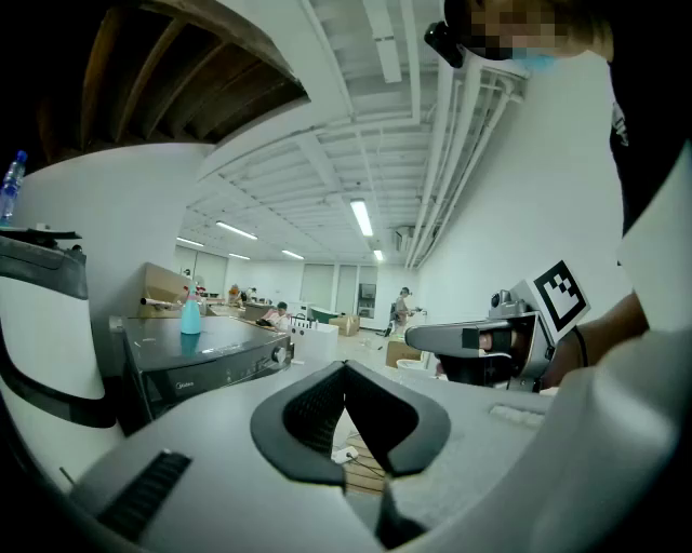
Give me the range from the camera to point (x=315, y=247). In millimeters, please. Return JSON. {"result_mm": 5289}
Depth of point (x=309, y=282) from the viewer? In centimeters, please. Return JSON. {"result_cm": 568.1}
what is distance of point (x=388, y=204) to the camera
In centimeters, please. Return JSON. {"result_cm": 265.9}
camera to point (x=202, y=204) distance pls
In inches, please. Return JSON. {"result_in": 110.2}
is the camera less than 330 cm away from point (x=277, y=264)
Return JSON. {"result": false}
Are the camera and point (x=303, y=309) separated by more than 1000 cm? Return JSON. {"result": false}
